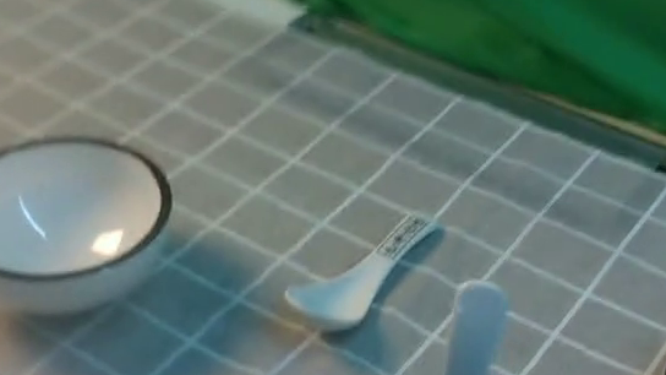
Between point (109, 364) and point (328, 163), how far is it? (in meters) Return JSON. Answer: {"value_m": 0.200}
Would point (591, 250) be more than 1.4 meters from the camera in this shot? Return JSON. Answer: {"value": false}
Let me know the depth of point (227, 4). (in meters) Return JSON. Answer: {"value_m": 0.828}
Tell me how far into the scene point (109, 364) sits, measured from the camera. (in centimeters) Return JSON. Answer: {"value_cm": 54.3}
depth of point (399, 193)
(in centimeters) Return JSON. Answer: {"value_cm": 65.8}
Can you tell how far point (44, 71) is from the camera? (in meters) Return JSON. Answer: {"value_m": 0.747}
